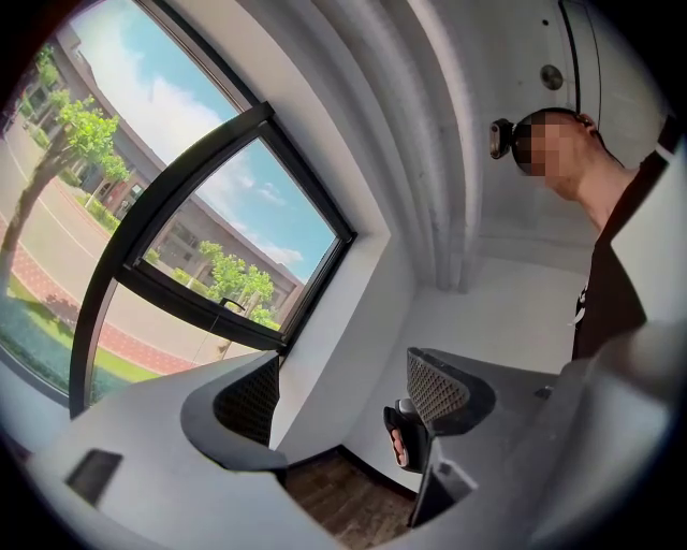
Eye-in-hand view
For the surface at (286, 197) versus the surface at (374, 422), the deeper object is the surface at (374, 422).
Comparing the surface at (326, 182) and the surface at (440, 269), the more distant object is the surface at (440, 269).
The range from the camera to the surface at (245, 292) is 70.5 cm.
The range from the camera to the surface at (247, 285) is 70.8 cm.
